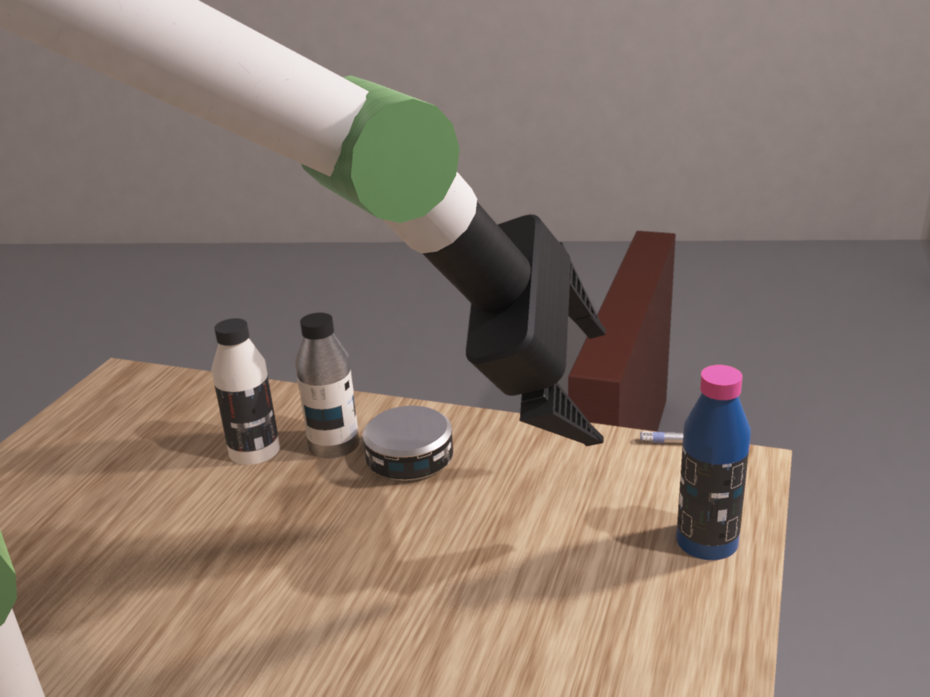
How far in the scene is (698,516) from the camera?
77.0 centimetres

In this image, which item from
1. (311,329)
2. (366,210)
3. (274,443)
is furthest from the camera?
(274,443)

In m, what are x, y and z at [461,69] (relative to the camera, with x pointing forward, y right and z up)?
(3.505, -0.013, 1.013)

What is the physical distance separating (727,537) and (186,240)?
3520mm

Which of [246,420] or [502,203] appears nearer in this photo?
[246,420]

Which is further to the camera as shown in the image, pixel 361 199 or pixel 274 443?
pixel 274 443

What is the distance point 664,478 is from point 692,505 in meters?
0.116

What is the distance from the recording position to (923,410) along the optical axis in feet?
8.588

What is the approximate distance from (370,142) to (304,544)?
427 mm

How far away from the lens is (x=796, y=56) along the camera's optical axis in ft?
11.000

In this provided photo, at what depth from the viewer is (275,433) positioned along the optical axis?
946 mm

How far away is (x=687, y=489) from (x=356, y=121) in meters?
0.413

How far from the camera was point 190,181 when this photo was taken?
384.1 centimetres

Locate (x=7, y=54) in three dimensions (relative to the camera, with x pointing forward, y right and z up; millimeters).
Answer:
(3673, -1739, 1118)

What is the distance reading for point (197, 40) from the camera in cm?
46.6

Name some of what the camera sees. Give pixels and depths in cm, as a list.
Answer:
- can [408, 443]: 89.4 cm

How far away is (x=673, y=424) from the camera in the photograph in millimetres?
2622

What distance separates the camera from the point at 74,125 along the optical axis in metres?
3.781
